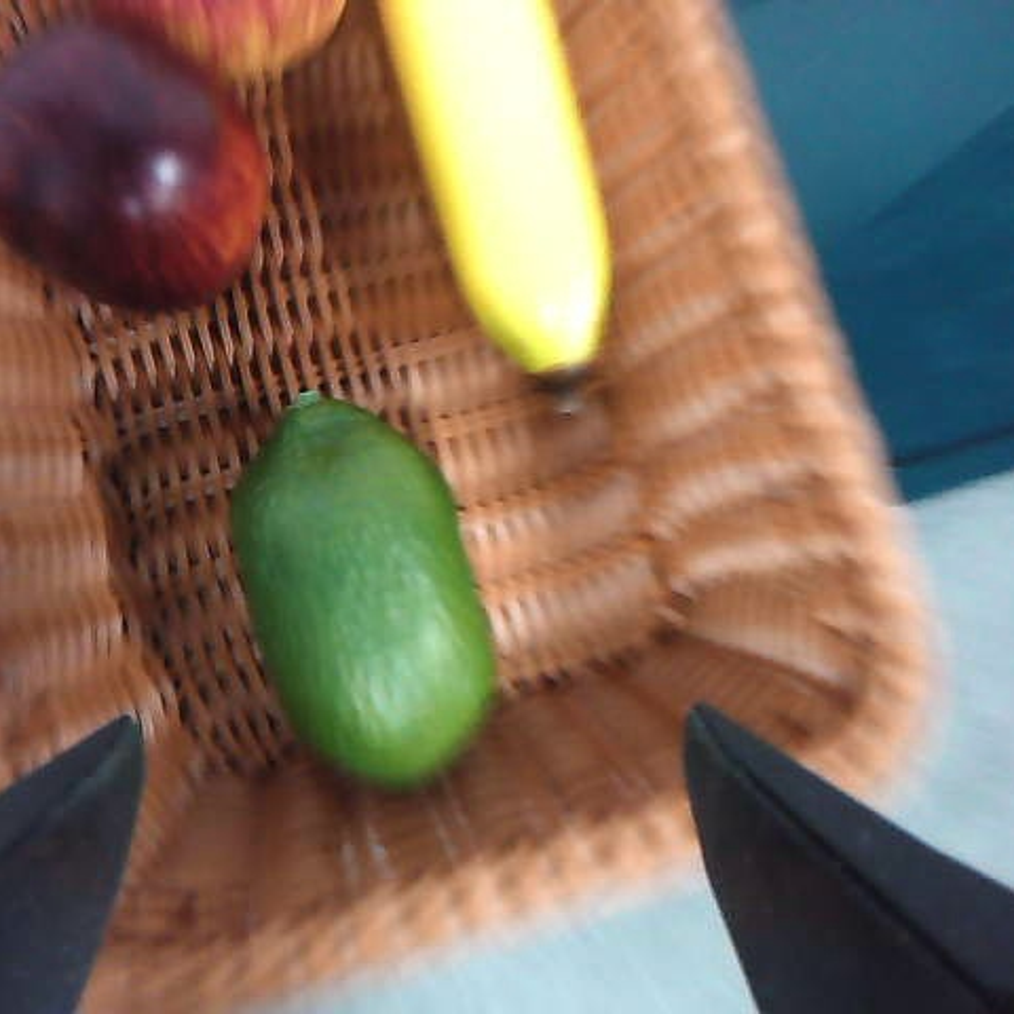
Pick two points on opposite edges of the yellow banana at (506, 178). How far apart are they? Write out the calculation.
Real size ≈ 3.8 cm
Edges: (435, 197), (590, 156)
Apparent size = √((590 − 435)² + (197 − 156)²) = 160 px
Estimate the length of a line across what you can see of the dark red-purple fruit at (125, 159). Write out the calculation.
Real size ≈ 5.2 cm
Edges: (54, 269), (187, 64)
Apparent size = √((187 − 54)² + (269 − 64)²) = 244 px
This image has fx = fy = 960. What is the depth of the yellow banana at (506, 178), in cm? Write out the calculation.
Distance = focal length × real size ÷ apparent size = 960 × 3.8 ÷ 160 = 22.8 cm
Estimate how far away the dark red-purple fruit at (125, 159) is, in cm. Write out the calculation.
Distance = focal length × real size ÷ apparent size = 960 × 5.2 ÷ 244 = 20.5 cm
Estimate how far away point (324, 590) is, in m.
0.194
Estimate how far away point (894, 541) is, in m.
0.199
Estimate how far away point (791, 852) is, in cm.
9.2
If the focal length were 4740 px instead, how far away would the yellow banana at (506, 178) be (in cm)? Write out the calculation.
Distance = focal length × real size ÷ apparent size = 4740 × 3.8 ÷ 160 = 112.6 cm
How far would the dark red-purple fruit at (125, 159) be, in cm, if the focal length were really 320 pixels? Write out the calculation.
Distance = focal length × real size ÷ apparent size = 320 × 5.2 ÷ 244 = 6.8 cm
